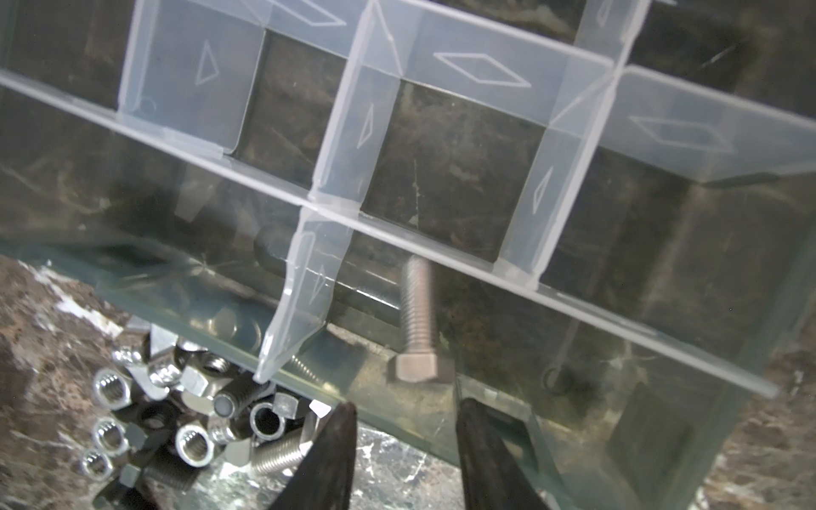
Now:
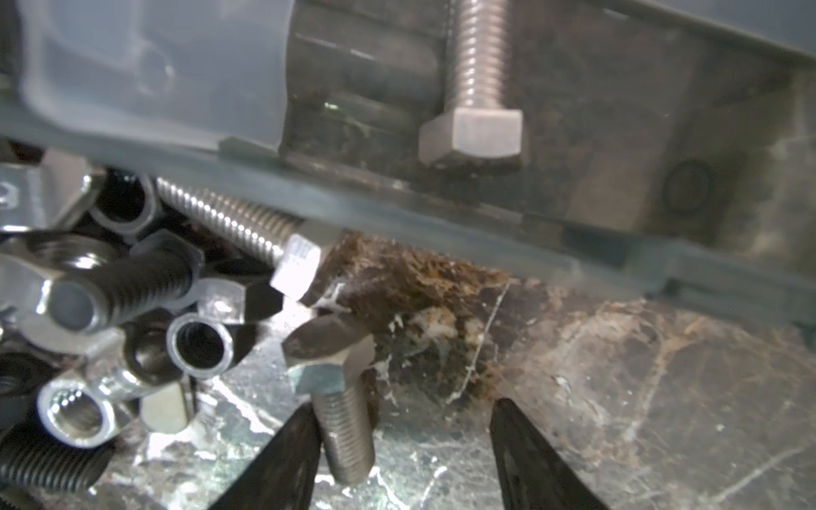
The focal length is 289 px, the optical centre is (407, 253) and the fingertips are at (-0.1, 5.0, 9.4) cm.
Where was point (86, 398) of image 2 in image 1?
[201, 438]
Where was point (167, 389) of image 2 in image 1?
[243, 441]
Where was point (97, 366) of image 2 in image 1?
[213, 422]
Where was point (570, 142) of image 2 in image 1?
[488, 339]
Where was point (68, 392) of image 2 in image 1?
[192, 432]
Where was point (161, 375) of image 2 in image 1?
[241, 432]
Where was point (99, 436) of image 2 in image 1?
[203, 461]
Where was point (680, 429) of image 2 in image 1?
out of view
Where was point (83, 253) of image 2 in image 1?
[214, 360]
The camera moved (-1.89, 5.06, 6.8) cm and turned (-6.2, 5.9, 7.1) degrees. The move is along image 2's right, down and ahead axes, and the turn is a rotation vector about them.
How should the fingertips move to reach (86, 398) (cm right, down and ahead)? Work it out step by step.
Match in image 1: (201, 438)
Lens distortion: small
Corrected for the turn = (201, 438) rotated by (6.2, -5.9, -7.1) degrees = (193, 434)
Shift in x = 193 − 86 = 107 px
Pixels from centre = 193 − 407 = -214 px
Depth = (focal length × move right − pixels from centre × move ahead) / shift = (289 × (-1.89) − (-214) × 6.8) / 107 = (-546.21 − (-1455.2)) / 107 = 908.99 / 107 = 8.5 cm
Right of the camera ≈ -9.5 cm
Down from the camera ≈ 4.0 cm
From the fingertips = (right, down, depth) − fingertips = (-9.5, 4.0, 8.5) − (-0.1, 5.0, 9.4) = (-9.4, -1.0, -0.9) cm
Between the fingers? no
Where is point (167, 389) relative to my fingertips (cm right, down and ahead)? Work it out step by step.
Match in image 1: (243, 441)
Lens distortion: small
Corrected for the turn = (243, 441) rotated by (6.2, -5.9, -7.1) degrees = (237, 429)
Shift in x = 237 − 167 = 70 px
Pixels from centre = 237 − 407 = -170 px
Depth = (focal length × move right − pixels from centre × move ahead) / shift = (289 × (-1.89) − (-170) × 6.8) / 70 = (-546.21 − (-1156)) / 70 = 609.79 / 70 = 8.7 cm
Right of the camera ≈ -7.2 cm
Down from the camera ≈ 3.9 cm
From the fingertips = (right, down, depth) − fingertips = (-7.2, 3.9, 8.7) − (-0.1, 5.0, 9.4) = (-7.1, -1.1, -0.7) cm
Between the fingers? no
